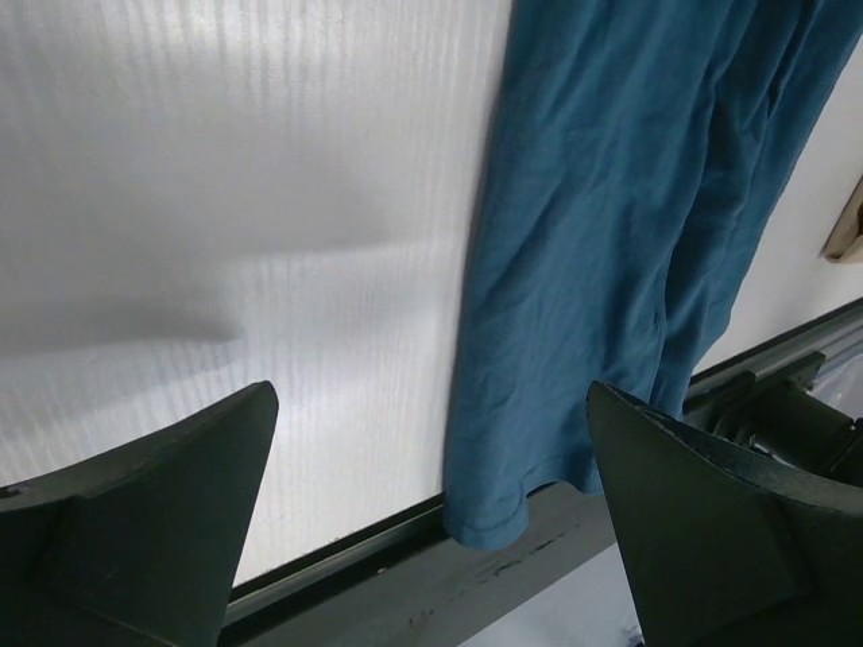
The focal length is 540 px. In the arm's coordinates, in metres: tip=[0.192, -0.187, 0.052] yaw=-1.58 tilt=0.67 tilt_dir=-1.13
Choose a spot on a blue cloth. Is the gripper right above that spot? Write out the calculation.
Blue cloth: pixel (654, 121)
Where the gripper would land: (349, 328)
Gap right in the image ≈ 0.131 m
Gap up in the image ≈ 0.048 m
Image right, in the arm's axes = (cos(yaw), sin(yaw)) = (cos(-1.58), sin(-1.58)) = (-0.009, -1.000)
Image up, in the arm's axes = (-sin(yaw), cos(yaw)) = (1.000, -0.009)
Move = gap right × image right + gap up × image up = 0.131 × (-0.009, -1.000) + 0.048 × (1.000, -0.009) = (0.047, -0.131) m
Goal = tip + move = (0.192, -0.187) + (0.047, -0.131) = (0.239, -0.318) m
Length of the move = √(0.047² + (-0.131)²) = 0.139 m
Lined up (within 0.02 m)? 0.139 ≥ 0.02, so no
